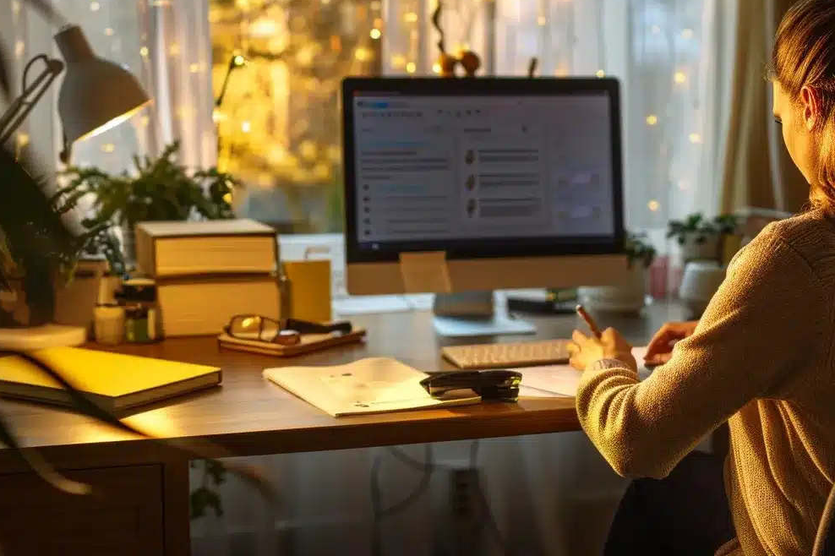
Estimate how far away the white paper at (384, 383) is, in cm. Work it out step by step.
Endpoints: (263, 371), (479, 400)
True span ~ 29.1 cm
Span in the image = sqrt((479 - 263)**2 + (400 - 371)**2) = 218 px
Focal length ~ 1270 px
Distance from the camera = focal length * true span / span in the image = 1270 * 29.1 / 218 = 169.5 cm
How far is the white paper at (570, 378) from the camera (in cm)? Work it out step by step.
Endpoints: (519, 393), (648, 370)
True span ~ 18.2 cm
Span in the image = sqrt((648 - 519)**2 + (393 - 370)**2) = 131 px
Distance from the camera = focal length * true span / span in the image = 1270 * 18.2 / 131 = 176.4 cm
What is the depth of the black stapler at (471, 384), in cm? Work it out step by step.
Endpoints: (419, 384), (520, 384)
True span ~ 12.8 cm
Span in the image = 520 - 419 = 101 px
Distance from the camera = focal length * true span / span in the image = 1270 * 12.8 / 101 = 161.0 cm
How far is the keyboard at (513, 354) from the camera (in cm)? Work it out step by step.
Endpoints: (443, 358), (568, 350)
True span ~ 18.9 cm
Span in the image = sqrt((568 - 443)**2 + (358 - 350)**2) = 125 px
Distance from the camera = focal length * true span / span in the image = 1270 * 18.9 / 125 = 192.0 cm
